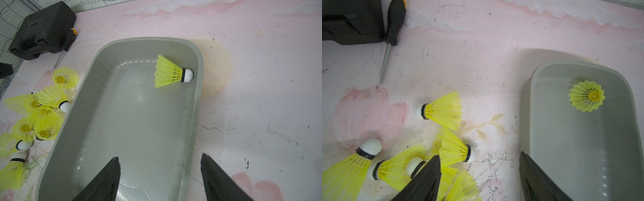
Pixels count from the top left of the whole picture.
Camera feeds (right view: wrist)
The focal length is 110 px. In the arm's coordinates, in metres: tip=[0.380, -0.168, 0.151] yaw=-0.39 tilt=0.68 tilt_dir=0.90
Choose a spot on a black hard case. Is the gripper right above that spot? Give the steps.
Black hard case: at (351, 21)
Where the gripper would land: (466, 137)
Error right in the picture ≈ -0.169 m
Error up in the picture ≈ 0.161 m
Picture right, in the arm's axes = (cos(yaw), sin(yaw)) = (cos(-0.39), sin(-0.39)) = (0.925, -0.380)
Picture up, in the arm's axes = (-sin(yaw), cos(yaw)) = (0.380, 0.925)
Move = error right · picture right + error up · picture up = -0.169 · (0.925, -0.380) + 0.161 · (0.380, 0.925) = (-0.095, 0.213) m
New position = tip + move = (0.380, -0.168) + (-0.095, 0.213) = (0.285, 0.045) m
Length of the move = √((-0.095)² + 0.213²) = 0.233 m
Lined up (within 0.02 m)? 0.233 ≥ 0.02, so no
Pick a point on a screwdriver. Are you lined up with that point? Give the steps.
Screwdriver: at (391, 26)
Where the gripper would land: (466, 137)
Error right in the picture ≈ -0.140 m
Error up in the picture ≈ 0.188 m
Picture right, in the arm's axes = (cos(yaw), sin(yaw)) = (cos(-0.39), sin(-0.39)) = (0.925, -0.380)
Picture up, in the arm's axes = (-sin(yaw), cos(yaw)) = (0.380, 0.925)
Move = error right · picture right + error up · picture up = -0.140 · (0.925, -0.380) + 0.188 · (0.380, 0.925) = (-0.058, 0.227) m
New position = tip + move = (0.380, -0.168) + (-0.058, 0.227) = (0.322, 0.059) m
Length of the move = √((-0.058)² + 0.227²) = 0.234 m
Lined up (within 0.02 m)? 0.234 ≥ 0.02, so no
